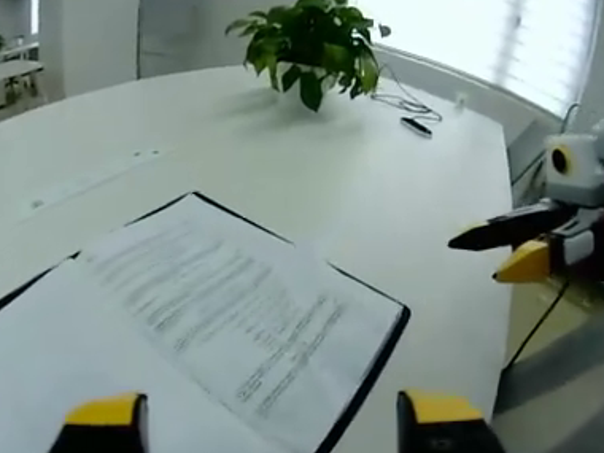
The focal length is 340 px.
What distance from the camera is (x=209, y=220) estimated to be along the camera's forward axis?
0.39m

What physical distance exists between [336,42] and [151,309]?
75.1cm

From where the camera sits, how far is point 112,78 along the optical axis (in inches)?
94.68

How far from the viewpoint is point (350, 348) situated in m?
0.27

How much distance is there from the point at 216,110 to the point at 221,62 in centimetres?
236.1

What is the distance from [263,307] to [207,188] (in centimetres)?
23.5

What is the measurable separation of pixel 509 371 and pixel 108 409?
0.36m

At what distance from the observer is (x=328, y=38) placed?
74.7 centimetres

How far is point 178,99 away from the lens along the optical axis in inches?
32.41

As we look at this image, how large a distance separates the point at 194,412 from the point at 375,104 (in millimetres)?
1132

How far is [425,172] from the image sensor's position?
0.67 meters

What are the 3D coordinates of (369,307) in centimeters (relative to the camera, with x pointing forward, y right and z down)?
(31.4, 6.6, 7.8)

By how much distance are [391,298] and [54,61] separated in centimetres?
297.3

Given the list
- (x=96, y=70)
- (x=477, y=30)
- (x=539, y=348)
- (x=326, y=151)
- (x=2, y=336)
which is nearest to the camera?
(x=2, y=336)

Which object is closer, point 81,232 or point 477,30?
point 81,232

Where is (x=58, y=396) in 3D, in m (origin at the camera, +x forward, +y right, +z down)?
(0.181, -0.185, 0.130)

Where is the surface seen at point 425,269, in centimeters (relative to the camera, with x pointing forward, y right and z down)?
(39.8, 15.5, 5.2)

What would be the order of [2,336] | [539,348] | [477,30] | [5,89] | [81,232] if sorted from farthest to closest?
[5,89] > [477,30] > [81,232] > [539,348] > [2,336]

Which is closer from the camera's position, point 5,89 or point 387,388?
point 387,388

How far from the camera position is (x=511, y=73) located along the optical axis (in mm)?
1789

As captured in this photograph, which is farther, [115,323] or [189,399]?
[115,323]

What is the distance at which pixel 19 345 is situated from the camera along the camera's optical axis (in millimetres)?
202

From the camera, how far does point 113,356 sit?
0.22 meters
